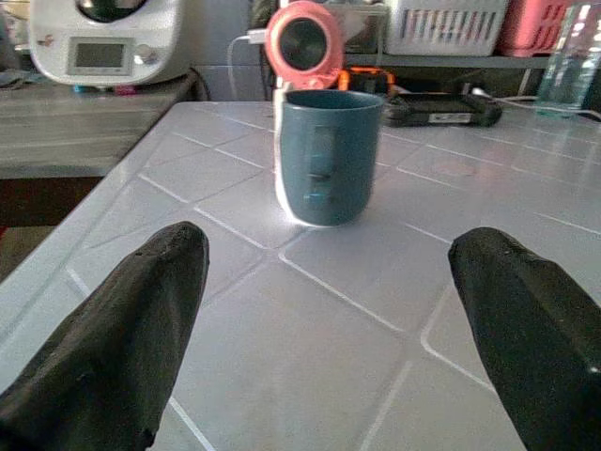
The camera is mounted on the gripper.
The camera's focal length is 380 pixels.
The distance from the surface at x=300, y=256 to the surface at x=377, y=241 is 6.2 centimetres.
The picture puts the surface at x=375, y=46 at a depth of 70.6 centimetres.
The distance separating the surface at x=130, y=120 and the surface at x=375, y=46 is roughly 45.2 centimetres.
The distance from the camera to the surface at x=377, y=241 comes out to 28.0 centimetres.
Comparing the surface at x=580, y=173 and the surface at x=300, y=256, the smaller distance from the camera belongs to the surface at x=300, y=256.
Weighing the surface at x=95, y=298 against the surface at x=130, y=120 for camera distance, the nearer is the surface at x=95, y=298.
The camera sees the surface at x=575, y=324 at a depth of 6.2 centimetres.
